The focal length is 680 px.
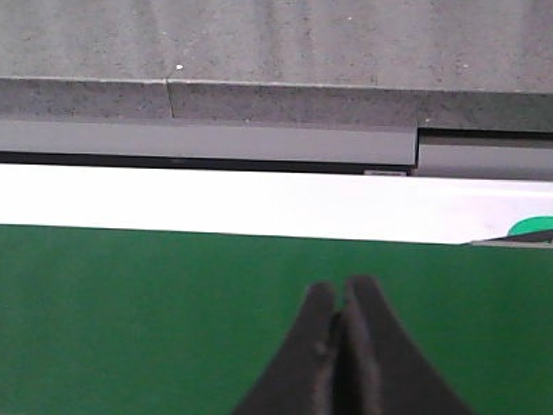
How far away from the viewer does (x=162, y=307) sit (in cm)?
40.7

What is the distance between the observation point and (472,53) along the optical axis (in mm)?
603

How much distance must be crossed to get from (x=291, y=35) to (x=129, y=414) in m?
0.410

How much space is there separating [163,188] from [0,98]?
0.531 feet

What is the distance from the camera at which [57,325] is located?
0.402m

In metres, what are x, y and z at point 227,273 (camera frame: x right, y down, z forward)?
(-0.030, 0.040, 0.425)

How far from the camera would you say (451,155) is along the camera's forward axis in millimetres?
607

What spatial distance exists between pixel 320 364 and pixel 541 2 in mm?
716

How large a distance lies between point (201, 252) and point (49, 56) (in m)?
0.298

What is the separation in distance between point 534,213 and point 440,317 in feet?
0.732

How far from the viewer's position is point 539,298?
1.275ft

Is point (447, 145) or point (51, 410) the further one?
point (447, 145)

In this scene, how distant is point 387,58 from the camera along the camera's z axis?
60.2cm

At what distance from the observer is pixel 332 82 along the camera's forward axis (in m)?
0.570

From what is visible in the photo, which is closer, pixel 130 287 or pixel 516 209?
pixel 130 287

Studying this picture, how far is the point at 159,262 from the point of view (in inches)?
17.25

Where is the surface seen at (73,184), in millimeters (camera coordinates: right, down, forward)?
(-180, -21, 629)

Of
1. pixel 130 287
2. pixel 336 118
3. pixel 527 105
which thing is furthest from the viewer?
pixel 336 118

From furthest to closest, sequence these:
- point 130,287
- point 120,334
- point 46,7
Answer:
point 46,7, point 130,287, point 120,334

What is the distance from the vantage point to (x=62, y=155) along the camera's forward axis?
2.176 ft

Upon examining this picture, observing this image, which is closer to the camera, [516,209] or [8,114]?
[516,209]

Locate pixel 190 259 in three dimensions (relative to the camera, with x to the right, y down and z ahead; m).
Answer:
(-0.054, 0.032, 0.438)

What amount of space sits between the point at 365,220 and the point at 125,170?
0.232 meters
